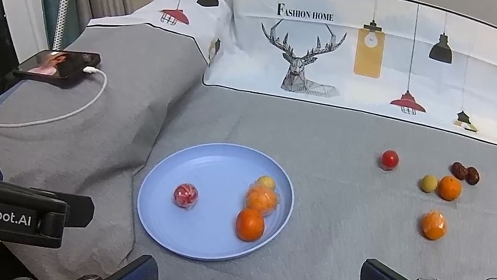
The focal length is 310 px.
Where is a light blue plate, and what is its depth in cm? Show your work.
Location: (161, 215)
Edge pixels: (137, 201), (293, 201)
Apparent size = 293 − 137 = 156 px
Actual size ≈ 19.9 cm
Depth = focal length × actual size / apparent size = 310 × 19.9 / 156 = 39.5 cm
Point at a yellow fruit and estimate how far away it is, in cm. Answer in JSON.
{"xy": [428, 183], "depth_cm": 42.9}
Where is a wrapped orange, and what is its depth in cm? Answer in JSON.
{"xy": [433, 225], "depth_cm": 36.2}
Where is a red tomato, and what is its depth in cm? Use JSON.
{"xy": [389, 159], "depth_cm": 46.1}
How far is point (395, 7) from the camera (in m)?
0.567
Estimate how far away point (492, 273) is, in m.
0.321
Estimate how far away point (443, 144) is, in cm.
51.8
